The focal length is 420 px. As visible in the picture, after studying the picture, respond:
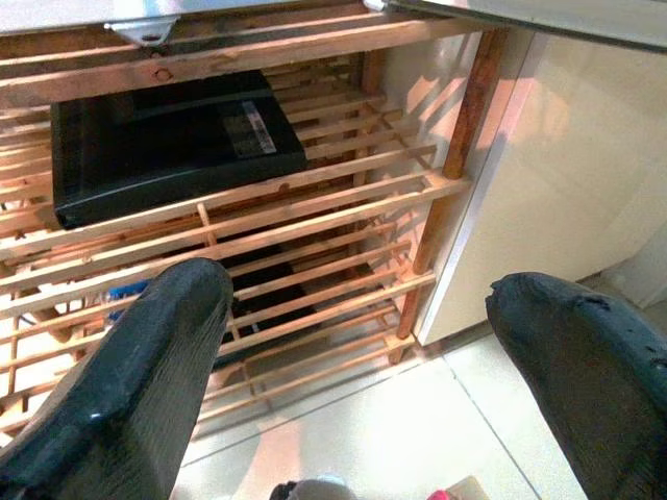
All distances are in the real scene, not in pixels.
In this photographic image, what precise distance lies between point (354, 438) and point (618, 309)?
75.2cm

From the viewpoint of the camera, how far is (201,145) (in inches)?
17.34

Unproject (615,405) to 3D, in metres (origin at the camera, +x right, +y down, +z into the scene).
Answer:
(0.044, 0.024, 0.065)

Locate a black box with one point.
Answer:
(167,141)

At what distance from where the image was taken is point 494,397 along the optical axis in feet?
2.639

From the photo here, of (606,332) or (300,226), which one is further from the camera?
(300,226)

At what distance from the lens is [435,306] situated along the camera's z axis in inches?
28.03

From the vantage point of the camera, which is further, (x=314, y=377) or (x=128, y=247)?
(x=314, y=377)

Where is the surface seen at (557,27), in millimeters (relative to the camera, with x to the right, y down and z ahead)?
(143, -140, 266)

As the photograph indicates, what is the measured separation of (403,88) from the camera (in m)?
0.547

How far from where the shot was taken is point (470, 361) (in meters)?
0.844

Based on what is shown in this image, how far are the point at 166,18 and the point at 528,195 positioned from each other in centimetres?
46.6

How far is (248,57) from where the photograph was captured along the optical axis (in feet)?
0.962

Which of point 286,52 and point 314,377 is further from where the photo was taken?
point 314,377

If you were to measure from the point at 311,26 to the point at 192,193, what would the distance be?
210mm

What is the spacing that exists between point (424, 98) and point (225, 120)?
24.0cm

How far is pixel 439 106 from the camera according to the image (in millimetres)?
498

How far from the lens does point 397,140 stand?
1.891ft
